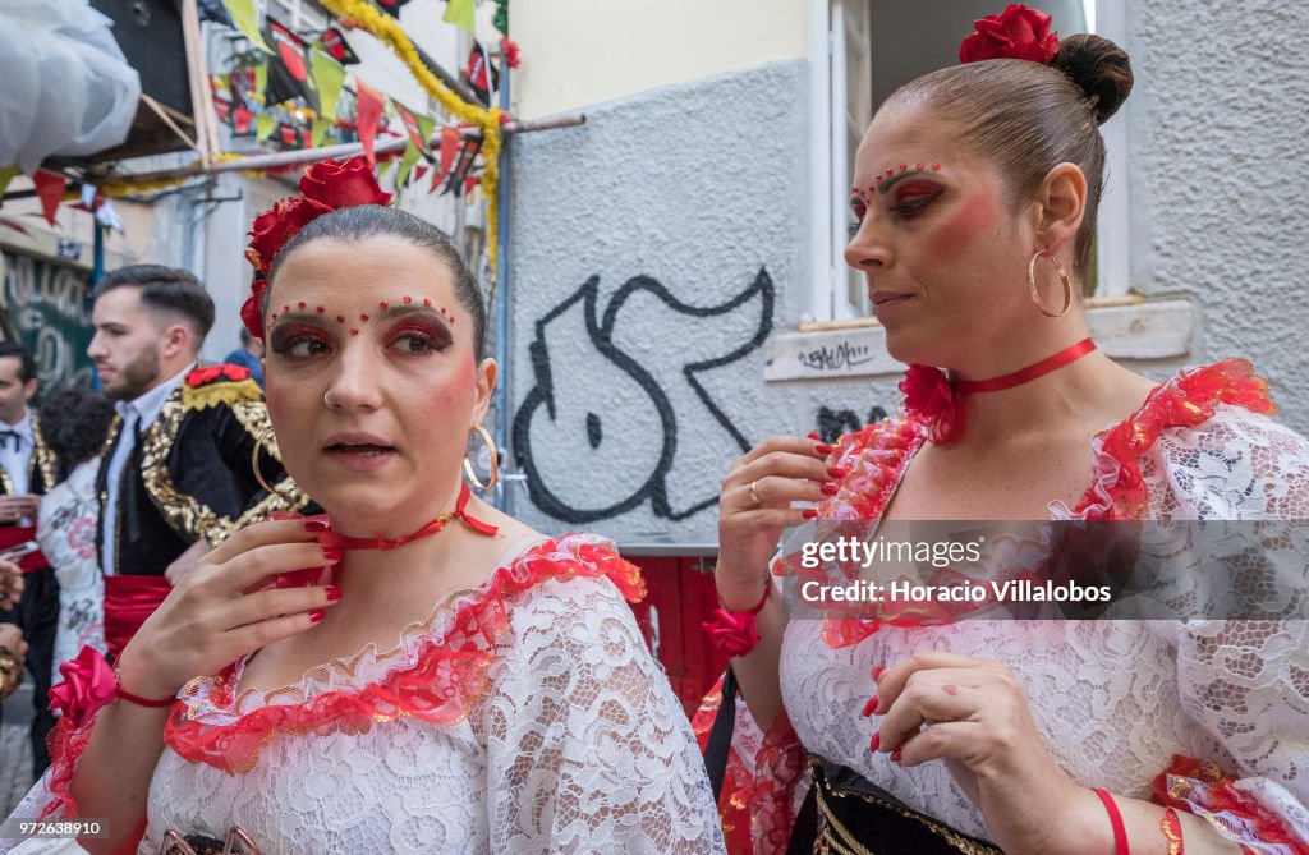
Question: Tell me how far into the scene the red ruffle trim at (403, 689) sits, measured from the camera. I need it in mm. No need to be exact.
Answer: ~773 mm

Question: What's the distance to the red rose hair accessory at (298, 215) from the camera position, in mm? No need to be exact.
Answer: ~879 mm

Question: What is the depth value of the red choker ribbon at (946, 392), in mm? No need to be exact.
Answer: ~899 mm

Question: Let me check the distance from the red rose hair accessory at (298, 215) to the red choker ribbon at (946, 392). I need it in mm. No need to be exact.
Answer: ~488 mm

